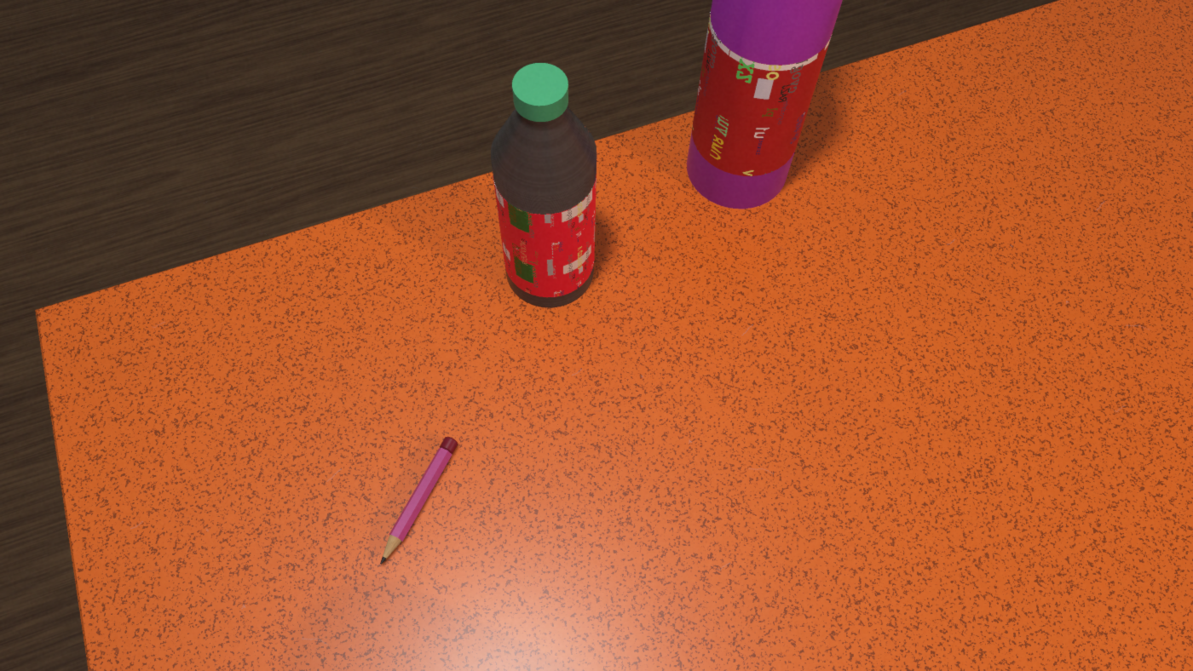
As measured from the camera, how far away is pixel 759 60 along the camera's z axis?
57.8 centimetres

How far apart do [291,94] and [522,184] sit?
1.291 m

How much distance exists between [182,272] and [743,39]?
1.362 feet

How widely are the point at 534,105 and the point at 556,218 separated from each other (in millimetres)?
84

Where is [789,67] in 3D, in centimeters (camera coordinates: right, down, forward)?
(11.6, -16.2, 58.3)

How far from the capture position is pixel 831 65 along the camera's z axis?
174.6 cm

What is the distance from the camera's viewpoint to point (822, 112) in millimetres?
756

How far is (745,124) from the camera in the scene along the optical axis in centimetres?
63.0

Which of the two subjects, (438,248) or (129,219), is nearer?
(438,248)

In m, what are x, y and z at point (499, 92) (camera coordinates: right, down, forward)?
(-0.171, -0.430, 1.705)

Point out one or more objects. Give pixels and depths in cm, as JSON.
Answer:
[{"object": "bottle", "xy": [545, 191], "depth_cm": 55.2}]

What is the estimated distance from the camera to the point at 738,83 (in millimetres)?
601

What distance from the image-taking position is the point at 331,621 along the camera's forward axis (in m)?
0.573

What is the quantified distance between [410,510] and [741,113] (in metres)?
0.327

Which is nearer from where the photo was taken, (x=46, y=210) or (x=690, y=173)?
(x=690, y=173)

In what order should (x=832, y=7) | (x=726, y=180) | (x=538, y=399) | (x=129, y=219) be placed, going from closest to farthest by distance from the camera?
(x=832, y=7), (x=538, y=399), (x=726, y=180), (x=129, y=219)

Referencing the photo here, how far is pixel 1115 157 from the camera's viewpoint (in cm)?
74.0

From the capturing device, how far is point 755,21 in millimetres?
555
